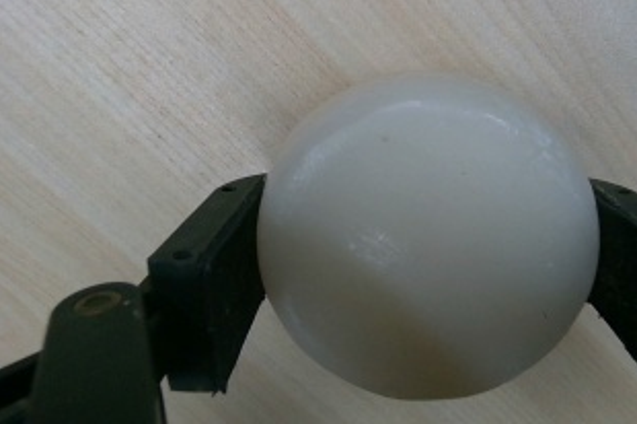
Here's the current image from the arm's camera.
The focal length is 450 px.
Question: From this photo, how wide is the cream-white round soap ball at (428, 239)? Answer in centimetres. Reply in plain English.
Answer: It measures about 6.1 cm.

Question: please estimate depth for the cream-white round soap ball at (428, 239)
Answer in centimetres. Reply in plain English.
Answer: The cream-white round soap ball at (428, 239) sits about 7.6 cm away.

